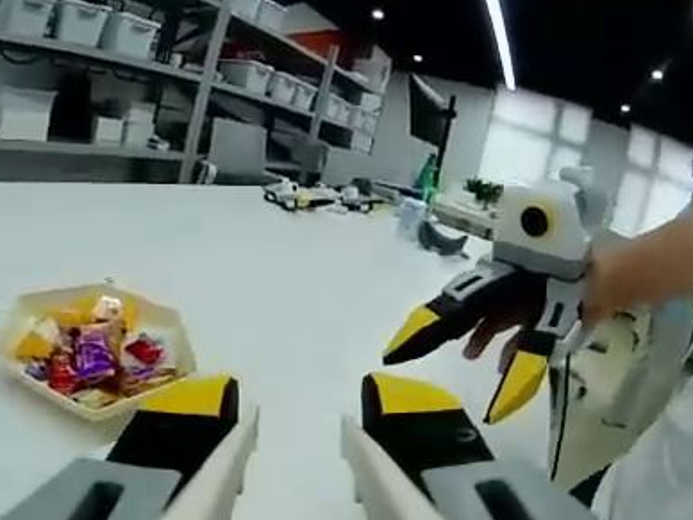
How far off is pixel 247,18 from whoever took this picture?
(A) 663.2 cm
(B) 326.7 cm
(C) 229.3 cm
(D) 465.5 cm
=> (C) 229.3 cm
Does pixel 172,197 appear closer to the camera than pixel 279,474 in this picture?
(A) No
(B) Yes
=> (A) No
nearer the camera? pixel 384,415 or pixel 477,242
(A) pixel 477,242
(B) pixel 384,415
=> (B) pixel 384,415
At what distance from the camera does pixel 554,277 appear?
(A) 14.3 cm
(B) 80.9 cm
(C) 25.4 cm
(D) 45.4 cm
=> (C) 25.4 cm
If I'm looking through this camera, how far away is pixel 4,29?
(A) 193.0 cm
(B) 100.5 cm
=> (B) 100.5 cm
dist pixel 477,242 to pixel 279,474?
(A) 96.5 cm
(B) 154.7 cm
=> (B) 154.7 cm
what is distance between pixel 247,18 and pixel 554,277
(A) 175.7 cm
(B) 458.2 cm
(C) 283.8 cm
=> (C) 283.8 cm
